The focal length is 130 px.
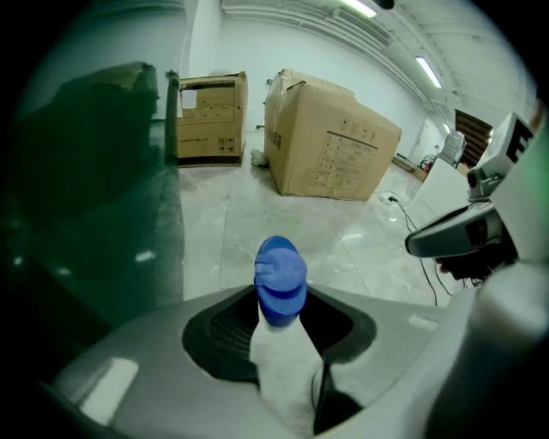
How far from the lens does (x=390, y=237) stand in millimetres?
489

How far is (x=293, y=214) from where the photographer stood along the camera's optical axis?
1.647 ft

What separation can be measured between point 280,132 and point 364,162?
15.44 inches

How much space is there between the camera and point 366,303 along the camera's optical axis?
4.9 centimetres

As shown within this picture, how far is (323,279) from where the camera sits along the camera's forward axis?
32.4 cm

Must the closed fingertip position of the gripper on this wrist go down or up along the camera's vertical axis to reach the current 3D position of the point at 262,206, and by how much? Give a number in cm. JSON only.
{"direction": "up", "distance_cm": 11.6}

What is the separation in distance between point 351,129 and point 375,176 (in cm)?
30.3

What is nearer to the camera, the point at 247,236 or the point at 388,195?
the point at 247,236

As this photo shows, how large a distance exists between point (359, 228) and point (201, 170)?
0.91m

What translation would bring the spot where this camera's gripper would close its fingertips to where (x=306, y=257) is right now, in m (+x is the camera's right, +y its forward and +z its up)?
(0.084, 0.260, -0.053)

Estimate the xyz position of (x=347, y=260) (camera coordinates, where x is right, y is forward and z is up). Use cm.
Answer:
(23.2, 37.8, -12.4)

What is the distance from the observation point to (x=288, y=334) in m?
0.22

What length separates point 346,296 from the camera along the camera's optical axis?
0.204 feet

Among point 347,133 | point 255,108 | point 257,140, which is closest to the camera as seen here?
point 347,133

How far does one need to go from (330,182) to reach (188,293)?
0.66 metres

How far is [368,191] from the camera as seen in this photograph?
24.69 inches

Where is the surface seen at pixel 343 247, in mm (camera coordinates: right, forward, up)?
(235, 414, -89)

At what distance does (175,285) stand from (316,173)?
0.59 m

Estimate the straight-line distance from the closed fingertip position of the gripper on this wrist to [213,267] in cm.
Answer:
26.9

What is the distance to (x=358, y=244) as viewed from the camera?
432 mm

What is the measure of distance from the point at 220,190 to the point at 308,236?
427mm

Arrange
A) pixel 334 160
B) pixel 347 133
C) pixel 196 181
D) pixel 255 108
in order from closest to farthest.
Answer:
pixel 347 133, pixel 334 160, pixel 196 181, pixel 255 108

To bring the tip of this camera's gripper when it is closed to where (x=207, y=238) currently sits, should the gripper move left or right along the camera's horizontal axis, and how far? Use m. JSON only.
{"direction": "left", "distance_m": 0.216}

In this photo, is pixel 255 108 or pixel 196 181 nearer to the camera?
pixel 196 181

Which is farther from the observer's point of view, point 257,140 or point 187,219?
point 257,140

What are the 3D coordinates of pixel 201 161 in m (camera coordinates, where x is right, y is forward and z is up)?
(-0.469, 0.712, 0.380)

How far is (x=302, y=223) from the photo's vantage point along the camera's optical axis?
47.3 cm
